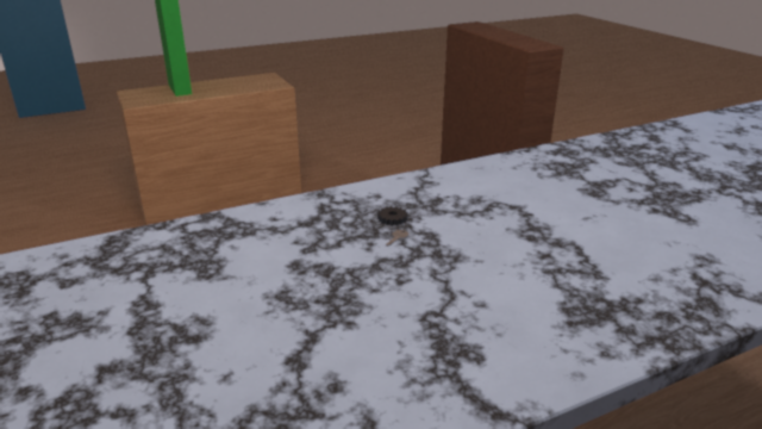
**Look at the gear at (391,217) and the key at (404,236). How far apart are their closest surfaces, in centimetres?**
1.6 centimeters

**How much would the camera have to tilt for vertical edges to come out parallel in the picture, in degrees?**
28°

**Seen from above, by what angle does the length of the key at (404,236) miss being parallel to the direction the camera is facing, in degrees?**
35°

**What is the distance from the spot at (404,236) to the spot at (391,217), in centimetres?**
4.5 centimeters

